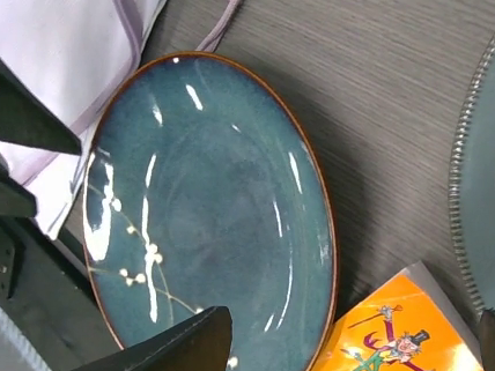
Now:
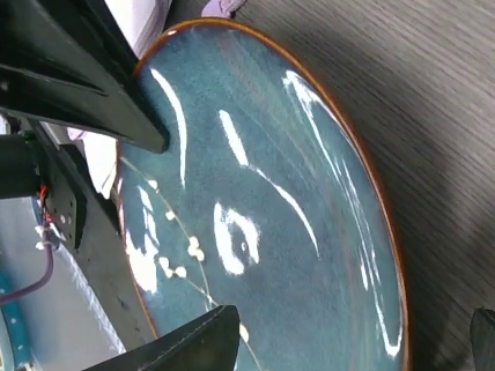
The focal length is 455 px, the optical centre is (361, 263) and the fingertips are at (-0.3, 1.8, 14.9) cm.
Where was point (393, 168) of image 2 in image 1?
[330, 160]
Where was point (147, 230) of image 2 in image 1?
[108, 247]
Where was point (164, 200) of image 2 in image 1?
[126, 217]
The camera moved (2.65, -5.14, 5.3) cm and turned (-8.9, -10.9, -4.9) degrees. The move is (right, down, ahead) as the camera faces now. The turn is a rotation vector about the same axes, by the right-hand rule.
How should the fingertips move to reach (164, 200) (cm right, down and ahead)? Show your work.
Same point in image 1: (126, 217)
Lens distortion: small
With the camera's turn undone = (126, 217) rotated by (8.9, 10.9, 4.9) degrees = (229, 134)
Parallax in y = 134 − 200 = -66 px
Pixels from centre = 134 − 263 = -129 px
Depth = (focal length × move down − pixels from centre × move ahead) ÷ parallax = (455 × (-5.14) − (-129) × 5.3) ÷ (-66) = (-2338.7 − (-683.7)) ÷ (-66) = -1655 ÷ (-66) = 25.1 cm
Right of the camera = (x − centre x) × depth ÷ focal length = (164 − 361) × 25.1 ÷ 455 = -10.9 cm
Down from the camera = (y − centre y) × depth ÷ focal length = (200 − 263) × 25.1 ÷ 455 = -3.5 cm
From the fingertips = (right, down, depth) − fingertips = (-10.9, -3.5, 25.1) − (-0.3, 1.8, 14.9) = (-10.6, -5.3, 10.2) cm
Between the fingers? no
